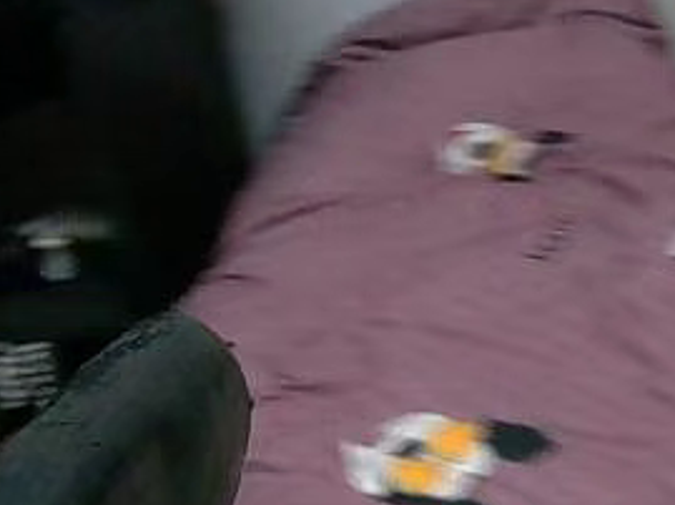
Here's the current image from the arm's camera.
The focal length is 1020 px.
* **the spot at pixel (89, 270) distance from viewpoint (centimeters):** 120.2
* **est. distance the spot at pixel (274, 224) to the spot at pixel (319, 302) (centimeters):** 16.2
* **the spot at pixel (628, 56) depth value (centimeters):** 113.5
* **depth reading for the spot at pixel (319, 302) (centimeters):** 89.4
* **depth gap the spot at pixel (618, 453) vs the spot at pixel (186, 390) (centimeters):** 54.9
